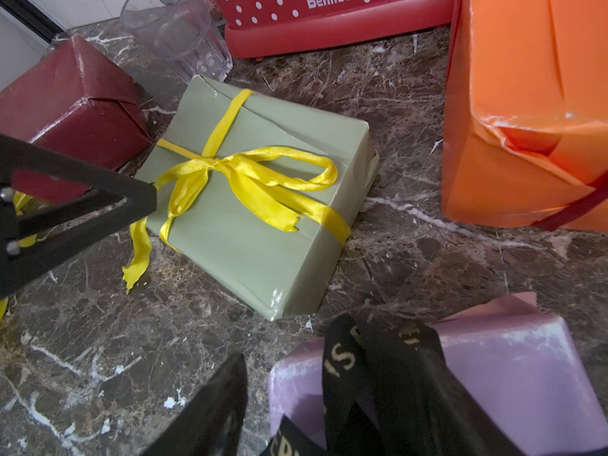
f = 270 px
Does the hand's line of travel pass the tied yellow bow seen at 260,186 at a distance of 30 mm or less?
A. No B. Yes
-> A
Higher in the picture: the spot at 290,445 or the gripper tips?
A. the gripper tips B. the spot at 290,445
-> A
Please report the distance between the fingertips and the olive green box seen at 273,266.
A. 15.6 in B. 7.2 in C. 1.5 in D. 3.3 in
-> D
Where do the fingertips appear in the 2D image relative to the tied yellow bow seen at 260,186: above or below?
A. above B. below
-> B
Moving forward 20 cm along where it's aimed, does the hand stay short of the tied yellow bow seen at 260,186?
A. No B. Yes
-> A
